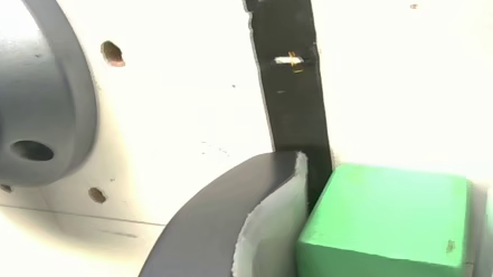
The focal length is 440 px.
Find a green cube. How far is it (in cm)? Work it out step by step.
Pixel: (380, 247)
Edge pixels: (297, 245), (465, 253)
Apparent size = √((465 − 297)² + (253 − 245)²) = 168 px
True size ≈ 3.9 cm
Distance = focal length × true size / apparent size = 440 × 3.9 / 168 = 10.2 cm
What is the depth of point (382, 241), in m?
0.104
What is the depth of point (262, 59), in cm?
12.7
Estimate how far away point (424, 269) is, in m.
0.099
